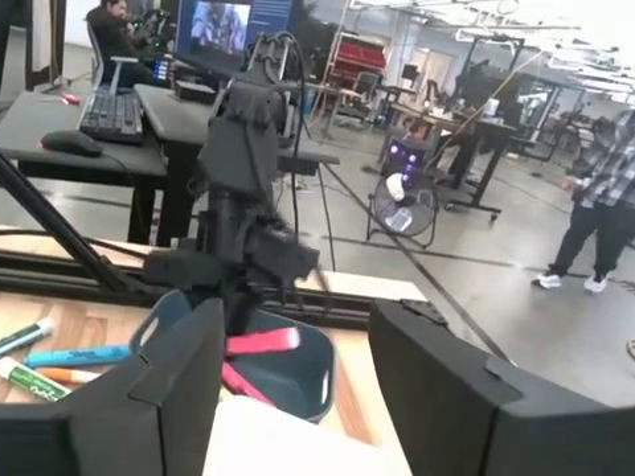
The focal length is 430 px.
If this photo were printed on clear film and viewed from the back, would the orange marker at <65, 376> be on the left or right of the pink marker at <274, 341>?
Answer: Right.
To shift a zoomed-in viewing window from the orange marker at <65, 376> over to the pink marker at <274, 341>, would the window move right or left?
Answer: Right.
